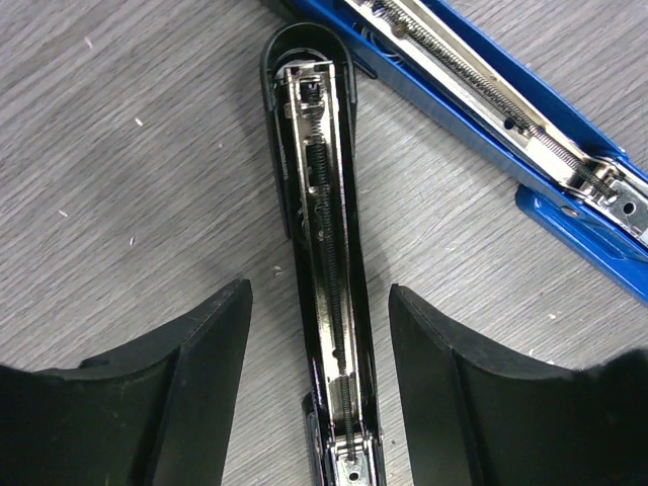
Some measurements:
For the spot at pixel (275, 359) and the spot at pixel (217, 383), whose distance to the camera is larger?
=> the spot at pixel (275, 359)
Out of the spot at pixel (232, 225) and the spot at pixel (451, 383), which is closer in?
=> the spot at pixel (451, 383)
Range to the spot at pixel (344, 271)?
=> 5.2 inches
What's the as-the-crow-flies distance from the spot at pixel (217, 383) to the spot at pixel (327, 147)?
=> 2.9 inches
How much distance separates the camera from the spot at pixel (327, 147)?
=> 4.7 inches
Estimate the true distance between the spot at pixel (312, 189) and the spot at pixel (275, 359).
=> 3.1 inches
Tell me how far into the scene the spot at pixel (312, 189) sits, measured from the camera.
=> 4.8 inches
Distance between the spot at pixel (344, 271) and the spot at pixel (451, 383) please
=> 2.3 inches
